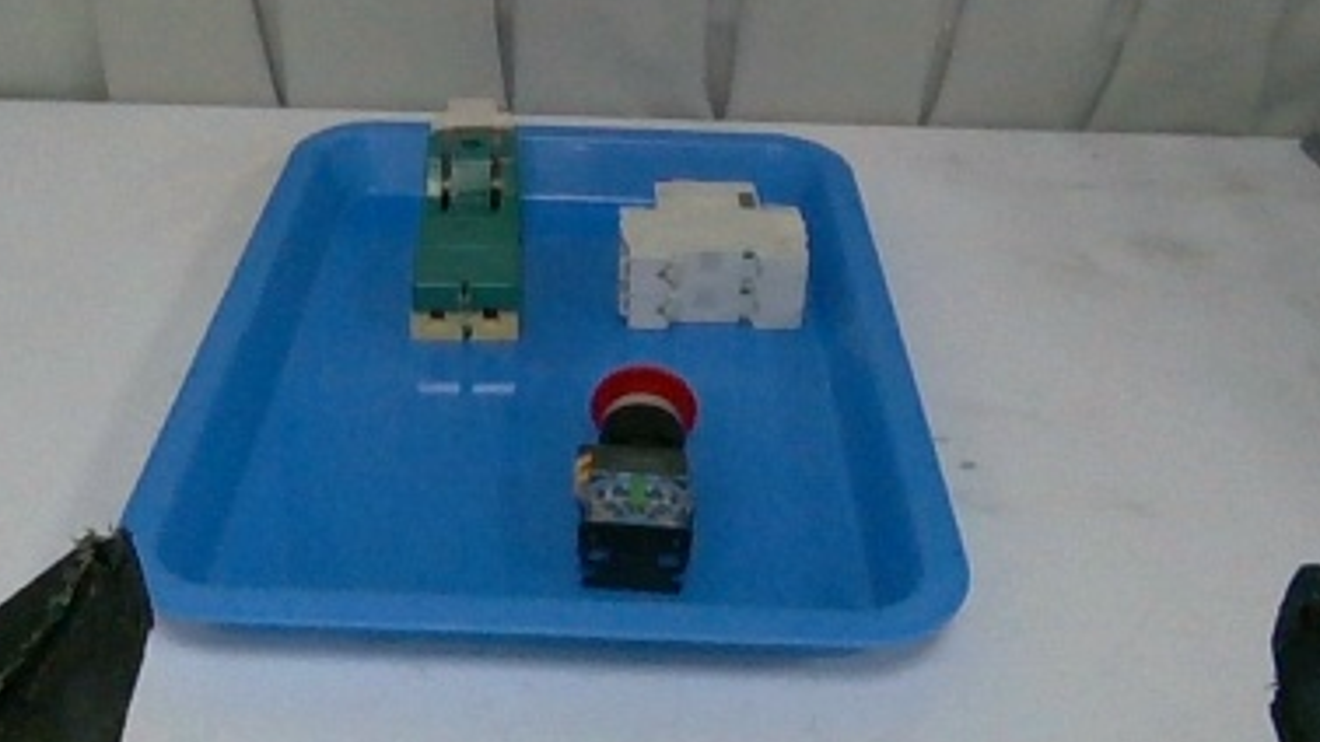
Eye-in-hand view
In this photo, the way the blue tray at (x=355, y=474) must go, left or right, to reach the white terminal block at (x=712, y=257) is right.
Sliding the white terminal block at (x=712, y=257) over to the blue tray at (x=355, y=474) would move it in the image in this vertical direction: down.
